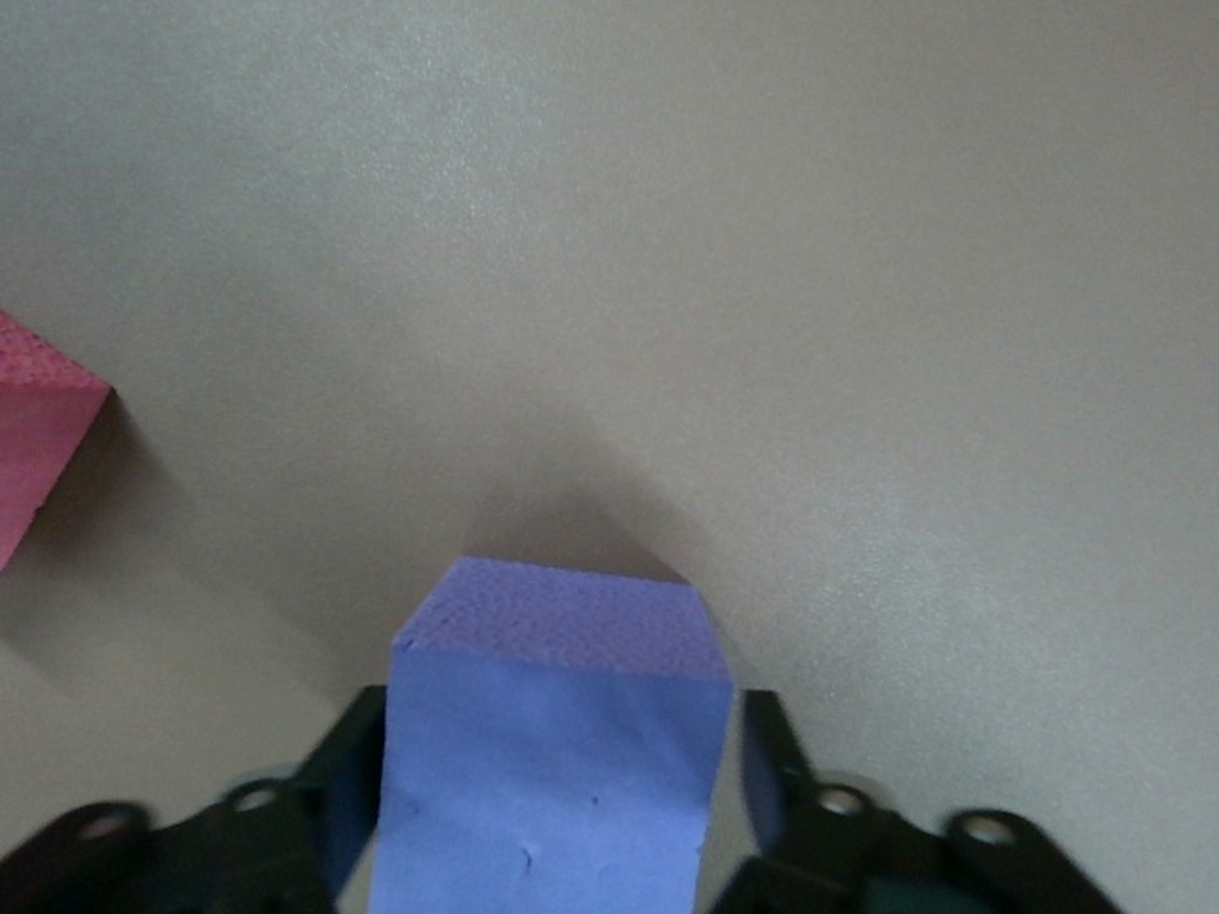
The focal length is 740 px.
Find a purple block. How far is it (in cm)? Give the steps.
Position in the image: (560, 699)
Edge pixels: (387, 732), (719, 761)
Size in pixels = sqrt((719 - 387)^2 + (761 - 732)^2) = 333 px
Actual size ≈ 5.9 cm
Depth = focal length * actual size / size in pixels = 740 * 5.9 / 333 = 13.1 cm
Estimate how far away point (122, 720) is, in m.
0.190
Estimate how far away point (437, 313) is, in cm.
18.0
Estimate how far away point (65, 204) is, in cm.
17.6
